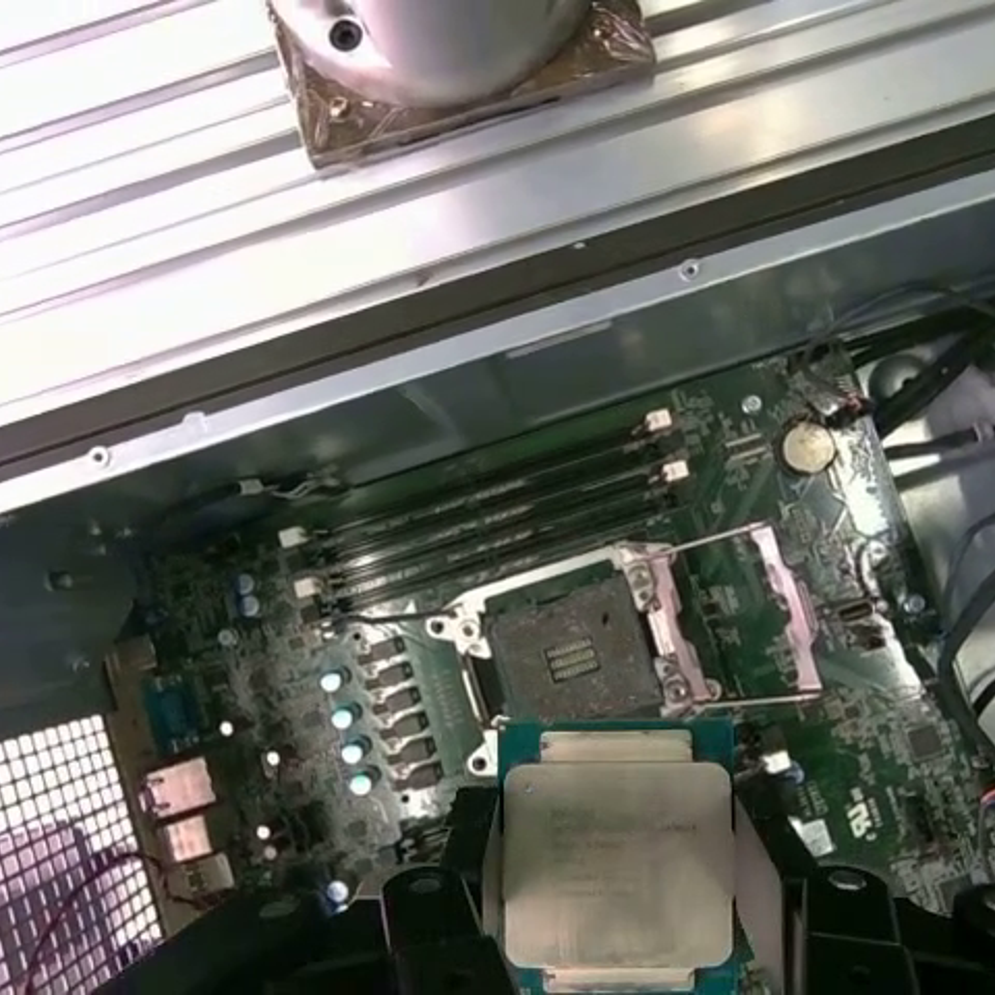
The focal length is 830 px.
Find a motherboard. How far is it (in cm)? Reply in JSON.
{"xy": [689, 550], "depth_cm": 32.6}
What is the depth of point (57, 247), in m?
0.364
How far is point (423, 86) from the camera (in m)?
0.346
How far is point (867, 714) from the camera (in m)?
0.320
